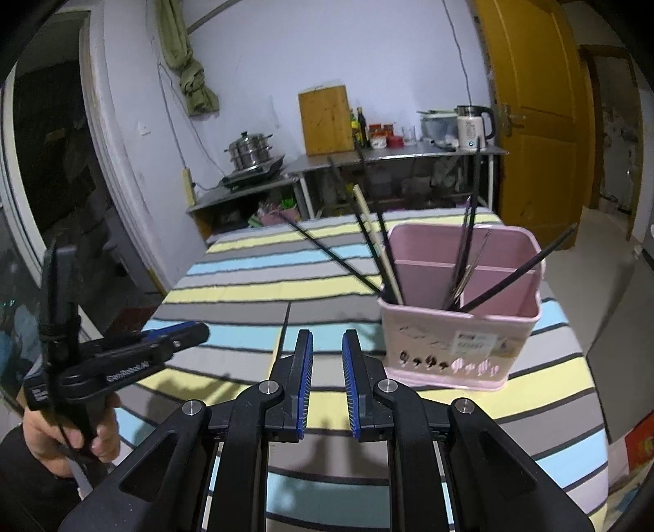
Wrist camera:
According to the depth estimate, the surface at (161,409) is 268 millimetres from the camera.
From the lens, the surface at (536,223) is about 1186 millimetres away.
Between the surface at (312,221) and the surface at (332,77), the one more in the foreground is the surface at (312,221).
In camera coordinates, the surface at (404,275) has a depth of 227 millimetres.
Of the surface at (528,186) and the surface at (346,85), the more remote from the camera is the surface at (346,85).
